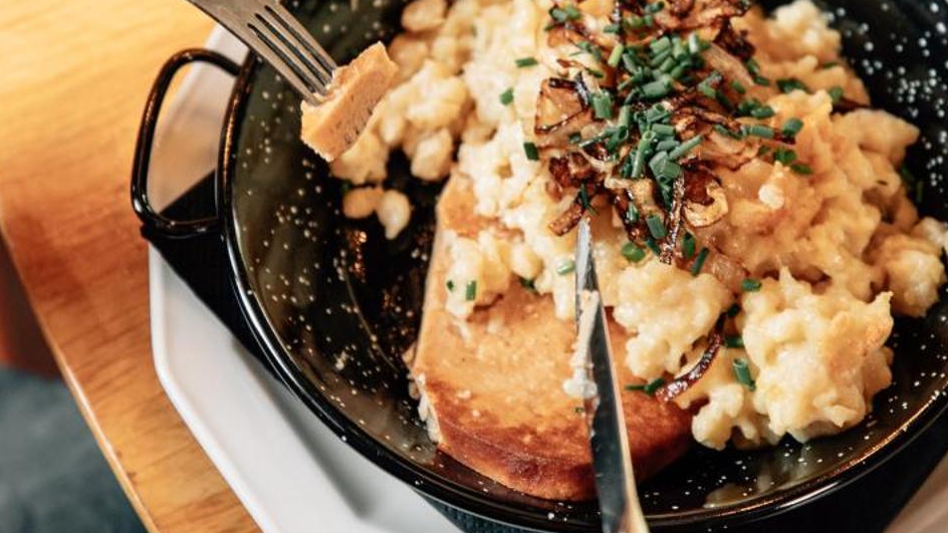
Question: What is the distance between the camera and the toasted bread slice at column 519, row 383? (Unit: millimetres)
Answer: 482 mm.

